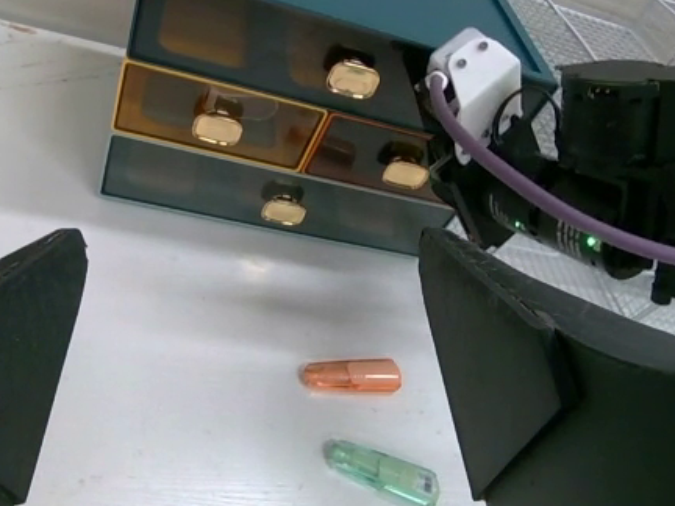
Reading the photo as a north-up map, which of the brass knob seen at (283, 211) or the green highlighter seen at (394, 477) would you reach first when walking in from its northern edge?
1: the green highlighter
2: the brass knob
2
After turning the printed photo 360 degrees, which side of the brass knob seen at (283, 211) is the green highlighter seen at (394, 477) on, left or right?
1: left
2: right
2
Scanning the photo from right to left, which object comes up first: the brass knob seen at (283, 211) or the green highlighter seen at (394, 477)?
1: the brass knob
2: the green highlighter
2
